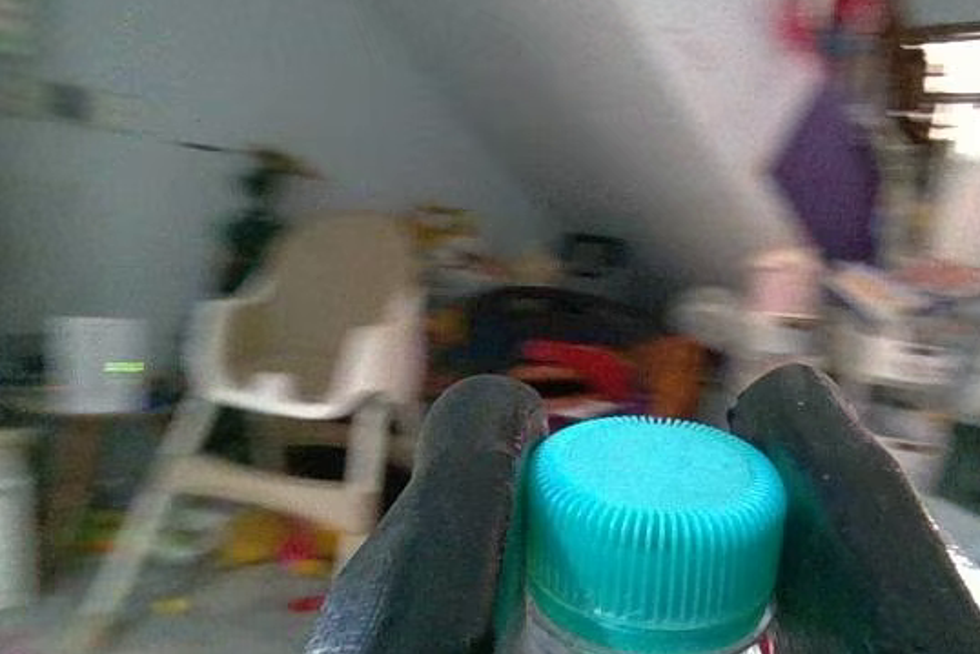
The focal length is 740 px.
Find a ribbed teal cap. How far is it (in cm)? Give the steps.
Location: (654, 516)
Endpoints: (529, 525), (778, 550)
Span in the image = √((778 - 529)² + (550 - 525)²) = 250 px
Real span ≈ 2.6 cm
Distance from the camera = focal length · real span / span in the image = 740 · 2.6 / 250 = 7.7 cm
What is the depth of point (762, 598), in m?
0.077
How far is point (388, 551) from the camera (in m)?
0.065
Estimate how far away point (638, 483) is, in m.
0.078
